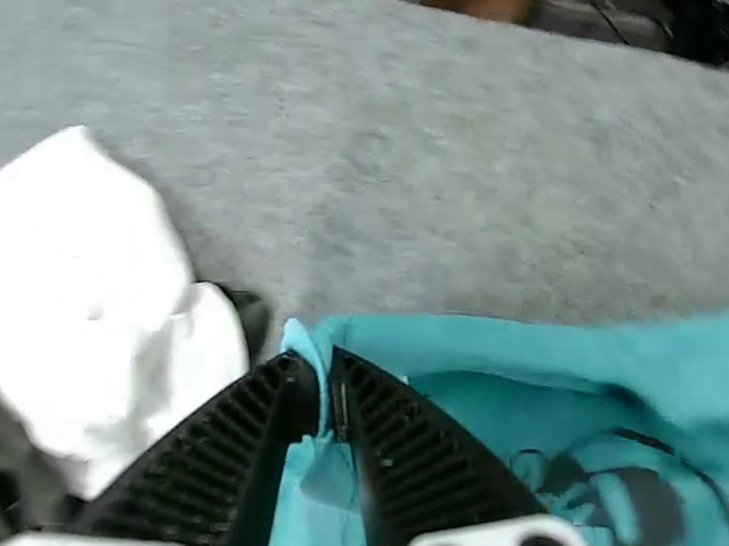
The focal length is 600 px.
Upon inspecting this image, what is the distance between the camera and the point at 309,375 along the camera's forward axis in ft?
0.41

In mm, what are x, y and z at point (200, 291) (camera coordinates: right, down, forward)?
(-88, 10, 321)

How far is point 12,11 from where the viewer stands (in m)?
0.41

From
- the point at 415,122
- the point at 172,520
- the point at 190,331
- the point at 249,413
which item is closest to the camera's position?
the point at 172,520

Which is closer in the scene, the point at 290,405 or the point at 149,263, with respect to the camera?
the point at 290,405

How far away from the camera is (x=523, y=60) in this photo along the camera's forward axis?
1.286 feet

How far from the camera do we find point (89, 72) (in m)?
0.39

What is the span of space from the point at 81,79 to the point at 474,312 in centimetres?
29.3

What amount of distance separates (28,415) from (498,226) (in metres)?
0.27

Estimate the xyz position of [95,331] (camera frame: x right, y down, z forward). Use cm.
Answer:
(-13.7, 3.0, 30.6)

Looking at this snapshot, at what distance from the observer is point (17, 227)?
0.34m

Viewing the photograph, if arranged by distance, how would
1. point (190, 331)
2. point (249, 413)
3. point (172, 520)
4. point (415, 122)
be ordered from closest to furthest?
1. point (172, 520)
2. point (249, 413)
3. point (190, 331)
4. point (415, 122)

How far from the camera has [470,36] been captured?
39.9cm

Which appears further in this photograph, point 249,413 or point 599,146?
point 599,146

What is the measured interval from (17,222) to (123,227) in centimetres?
6.3

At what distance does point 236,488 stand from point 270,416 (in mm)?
19

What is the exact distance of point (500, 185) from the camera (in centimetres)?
36.2

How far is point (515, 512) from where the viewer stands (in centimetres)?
8.7

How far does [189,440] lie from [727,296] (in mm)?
335

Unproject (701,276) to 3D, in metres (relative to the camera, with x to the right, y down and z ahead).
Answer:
(0.188, 0.002, 0.347)

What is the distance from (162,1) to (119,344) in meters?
0.25

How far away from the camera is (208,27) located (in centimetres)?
40.7

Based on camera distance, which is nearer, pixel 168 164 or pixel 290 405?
pixel 290 405
